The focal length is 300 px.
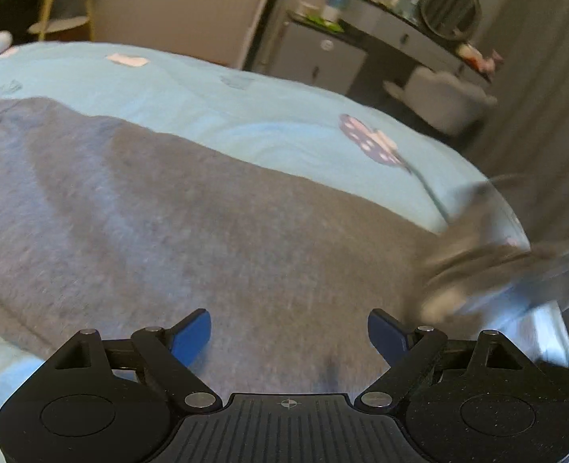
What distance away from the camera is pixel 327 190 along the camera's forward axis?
0.281 m

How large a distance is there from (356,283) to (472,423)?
0.195 metres

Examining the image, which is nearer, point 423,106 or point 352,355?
point 352,355

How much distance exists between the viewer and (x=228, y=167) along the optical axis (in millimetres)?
247

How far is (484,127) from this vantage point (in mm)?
1345

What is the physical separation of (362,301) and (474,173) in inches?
23.08

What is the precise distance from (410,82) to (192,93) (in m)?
1.236

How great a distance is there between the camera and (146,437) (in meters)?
0.045

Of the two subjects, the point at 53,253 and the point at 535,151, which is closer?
the point at 53,253

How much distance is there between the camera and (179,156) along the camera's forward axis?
23.4 centimetres

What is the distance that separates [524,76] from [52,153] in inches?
73.81

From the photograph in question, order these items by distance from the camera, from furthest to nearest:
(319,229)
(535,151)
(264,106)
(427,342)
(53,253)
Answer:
1. (535,151)
2. (264,106)
3. (319,229)
4. (53,253)
5. (427,342)

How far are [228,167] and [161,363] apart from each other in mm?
195

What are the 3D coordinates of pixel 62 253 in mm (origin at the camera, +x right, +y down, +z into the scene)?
(-144, 13, 156)

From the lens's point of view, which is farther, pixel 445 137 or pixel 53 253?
pixel 445 137

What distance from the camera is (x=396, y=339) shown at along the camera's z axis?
0.106 meters

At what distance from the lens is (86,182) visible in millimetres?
185

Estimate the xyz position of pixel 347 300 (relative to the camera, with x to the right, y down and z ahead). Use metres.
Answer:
(0.049, 0.054, 0.229)

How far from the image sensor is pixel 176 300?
18.3 cm

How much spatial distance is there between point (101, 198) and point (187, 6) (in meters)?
1.711

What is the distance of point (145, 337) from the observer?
88 millimetres

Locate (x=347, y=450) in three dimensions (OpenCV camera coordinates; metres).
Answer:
(0.012, 0.041, 0.045)

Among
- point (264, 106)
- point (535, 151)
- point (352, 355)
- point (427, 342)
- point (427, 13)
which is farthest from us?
point (427, 13)
